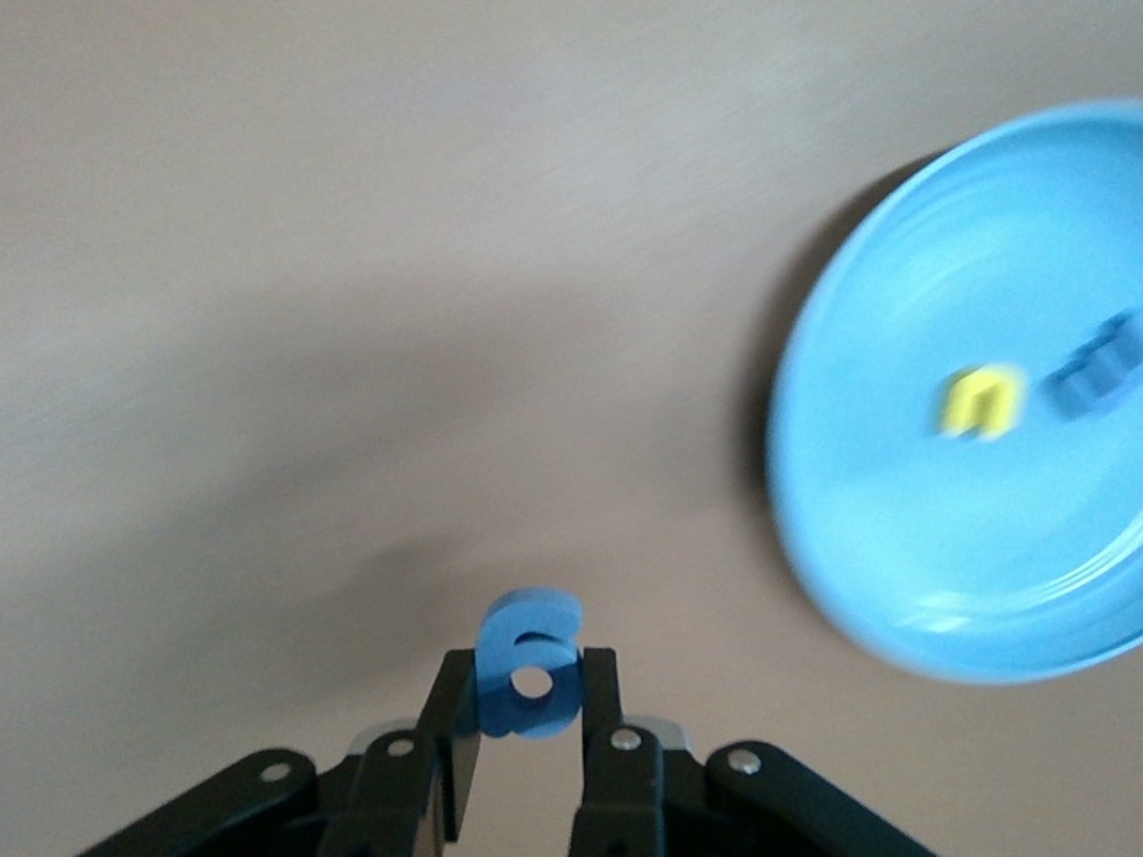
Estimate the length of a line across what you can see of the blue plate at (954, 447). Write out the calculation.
Physical size ~ 18.3 cm
Opposite edges: (955, 149), (955, 679)
Size in the image = 679 - 149 = 530 px
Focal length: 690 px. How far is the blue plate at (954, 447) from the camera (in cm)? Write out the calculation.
Depth = focal length * physical size / size in the image = 690 * 18.3 / 530 = 23.8 cm
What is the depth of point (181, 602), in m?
0.240
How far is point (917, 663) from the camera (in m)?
0.248
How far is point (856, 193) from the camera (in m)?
0.231
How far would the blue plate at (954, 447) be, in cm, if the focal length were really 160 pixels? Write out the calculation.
Depth = focal length * physical size / size in the image = 160 * 18.3 / 530 = 5.5 cm
